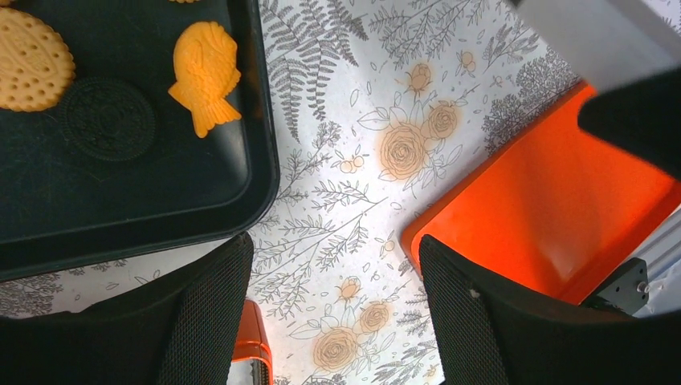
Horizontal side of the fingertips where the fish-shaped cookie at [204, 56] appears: left
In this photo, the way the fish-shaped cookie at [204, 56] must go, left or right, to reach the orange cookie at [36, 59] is left.
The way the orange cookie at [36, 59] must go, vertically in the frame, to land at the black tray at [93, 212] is down.
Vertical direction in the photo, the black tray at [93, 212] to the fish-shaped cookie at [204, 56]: up.
